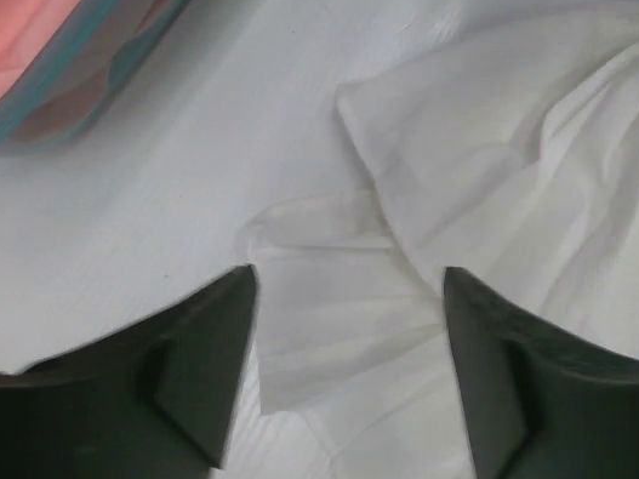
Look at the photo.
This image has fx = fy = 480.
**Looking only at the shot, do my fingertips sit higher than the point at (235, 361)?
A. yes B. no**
A.

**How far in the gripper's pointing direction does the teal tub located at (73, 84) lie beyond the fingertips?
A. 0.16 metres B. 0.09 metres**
B.

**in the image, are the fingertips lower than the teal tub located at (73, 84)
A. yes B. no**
A.

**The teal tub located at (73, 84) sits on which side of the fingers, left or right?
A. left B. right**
A.

